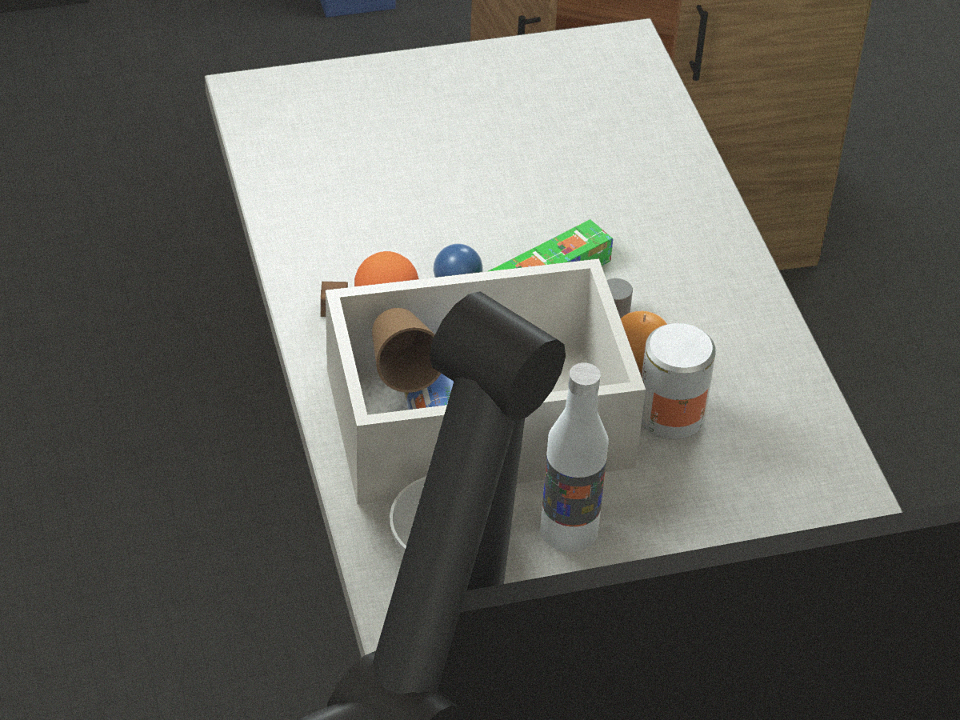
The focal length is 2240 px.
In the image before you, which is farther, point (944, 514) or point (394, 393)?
point (394, 393)

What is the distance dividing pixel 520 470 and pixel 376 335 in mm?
207

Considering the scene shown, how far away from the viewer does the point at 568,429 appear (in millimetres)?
2190

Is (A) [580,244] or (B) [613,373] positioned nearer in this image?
(B) [613,373]

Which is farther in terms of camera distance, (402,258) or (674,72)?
(674,72)

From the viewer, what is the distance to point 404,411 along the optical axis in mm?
2265

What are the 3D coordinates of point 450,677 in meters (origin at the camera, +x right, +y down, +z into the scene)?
(-0.024, 0.258, 1.826)

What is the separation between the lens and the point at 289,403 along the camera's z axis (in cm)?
367.8

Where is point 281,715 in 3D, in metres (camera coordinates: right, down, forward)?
(-0.287, 0.514, 3.241)

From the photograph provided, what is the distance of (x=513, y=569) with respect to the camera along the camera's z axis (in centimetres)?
228.1

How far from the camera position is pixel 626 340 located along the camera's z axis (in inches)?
92.49

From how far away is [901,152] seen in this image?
419.2cm

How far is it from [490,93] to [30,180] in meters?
1.472

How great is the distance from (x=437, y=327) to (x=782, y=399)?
387mm

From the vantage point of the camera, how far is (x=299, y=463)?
3586 mm

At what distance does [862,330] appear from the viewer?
3850 millimetres

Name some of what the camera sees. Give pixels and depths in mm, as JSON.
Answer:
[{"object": "bottle", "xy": [575, 466], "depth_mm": 2207}, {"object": "ball", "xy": [457, 261], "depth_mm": 2524}]

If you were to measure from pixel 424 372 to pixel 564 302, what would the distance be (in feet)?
0.636
